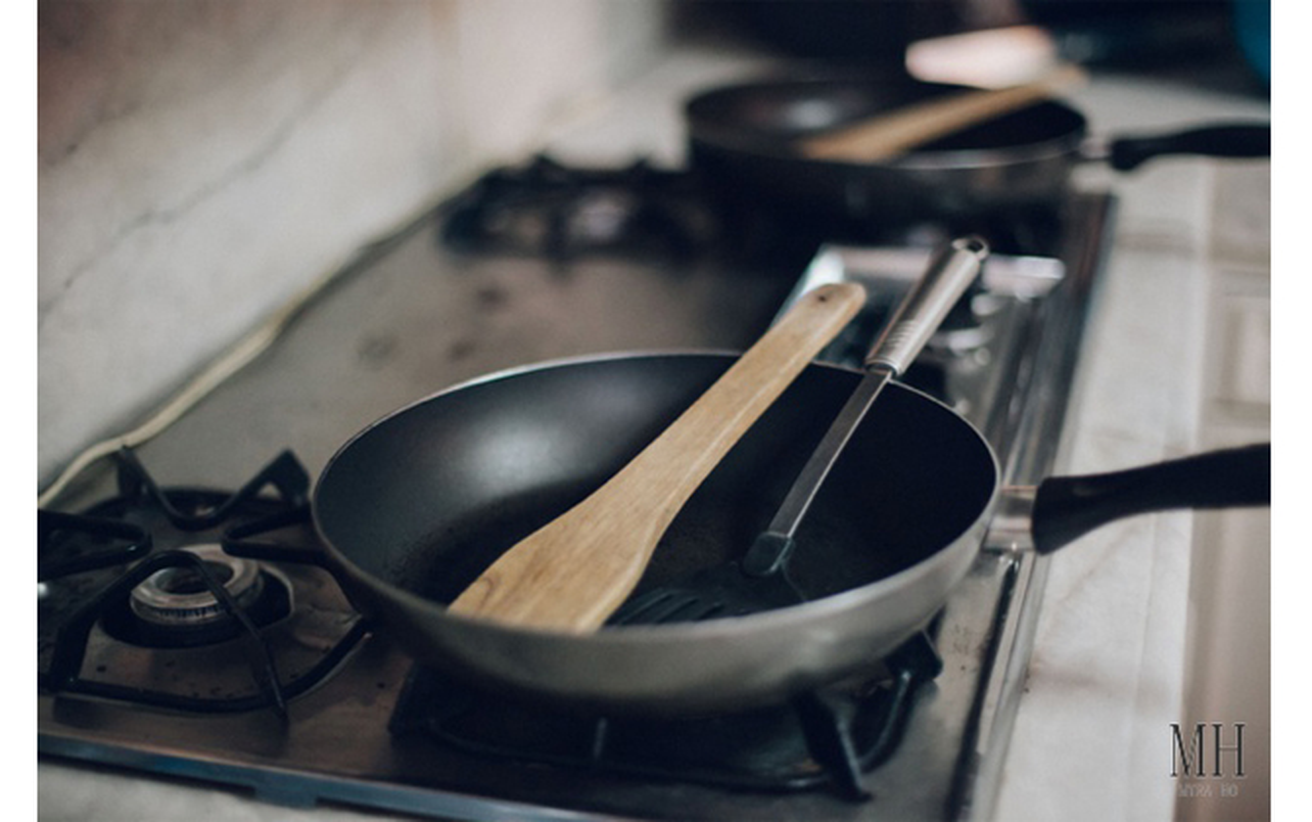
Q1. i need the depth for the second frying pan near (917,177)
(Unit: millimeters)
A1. Close to 1150 mm.

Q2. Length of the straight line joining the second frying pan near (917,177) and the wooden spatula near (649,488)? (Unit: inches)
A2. Best guess: 15.6 in.

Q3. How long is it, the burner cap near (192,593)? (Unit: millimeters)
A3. About 57 mm.

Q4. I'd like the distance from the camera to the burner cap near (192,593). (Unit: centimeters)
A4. Estimated at 85.2 cm.

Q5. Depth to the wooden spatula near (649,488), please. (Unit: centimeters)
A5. The camera is 82.8 cm from the wooden spatula near (649,488).

